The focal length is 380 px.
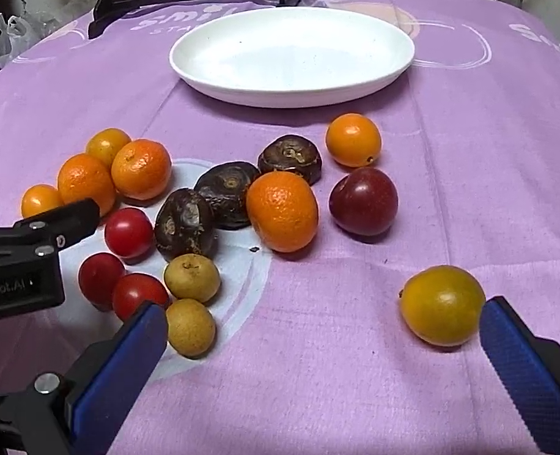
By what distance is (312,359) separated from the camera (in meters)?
0.172

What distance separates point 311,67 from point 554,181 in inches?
10.30

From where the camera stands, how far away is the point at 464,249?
20.4 centimetres

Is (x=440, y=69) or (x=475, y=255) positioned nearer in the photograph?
(x=475, y=255)

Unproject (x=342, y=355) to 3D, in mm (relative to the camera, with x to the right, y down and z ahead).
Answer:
(29, 61, 171)

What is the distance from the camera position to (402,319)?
0.591ft

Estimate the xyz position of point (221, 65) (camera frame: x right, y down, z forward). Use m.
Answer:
(-0.069, -0.178, 0.388)

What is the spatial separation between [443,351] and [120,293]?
163 mm

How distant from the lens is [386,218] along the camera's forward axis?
0.203 meters

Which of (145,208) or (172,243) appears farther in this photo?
(145,208)

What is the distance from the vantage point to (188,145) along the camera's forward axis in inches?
11.51

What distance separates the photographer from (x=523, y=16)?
0.481 meters

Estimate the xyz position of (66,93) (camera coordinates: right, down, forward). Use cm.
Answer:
(-26.2, -15.2, 38.0)

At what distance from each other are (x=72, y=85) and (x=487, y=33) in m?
0.556

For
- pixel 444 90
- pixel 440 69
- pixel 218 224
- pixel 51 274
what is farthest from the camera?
pixel 440 69

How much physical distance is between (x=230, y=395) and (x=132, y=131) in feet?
0.807

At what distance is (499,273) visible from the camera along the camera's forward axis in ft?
0.615

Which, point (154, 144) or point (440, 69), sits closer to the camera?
point (154, 144)

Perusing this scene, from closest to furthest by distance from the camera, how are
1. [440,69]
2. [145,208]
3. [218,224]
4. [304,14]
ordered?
[218,224], [145,208], [440,69], [304,14]

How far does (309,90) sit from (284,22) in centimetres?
23.2

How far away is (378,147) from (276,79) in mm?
156

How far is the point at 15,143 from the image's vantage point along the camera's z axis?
319 mm

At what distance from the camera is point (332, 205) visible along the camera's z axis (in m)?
0.212
